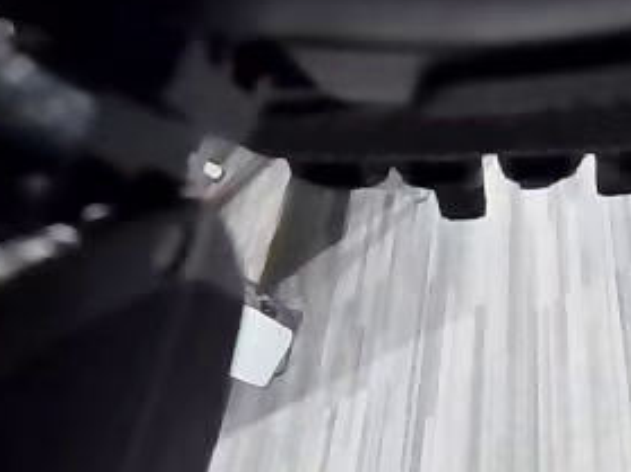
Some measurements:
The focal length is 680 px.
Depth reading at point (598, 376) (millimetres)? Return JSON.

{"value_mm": 836}

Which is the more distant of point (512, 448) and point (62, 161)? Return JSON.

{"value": "point (512, 448)"}

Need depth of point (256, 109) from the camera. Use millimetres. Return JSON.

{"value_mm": 63}

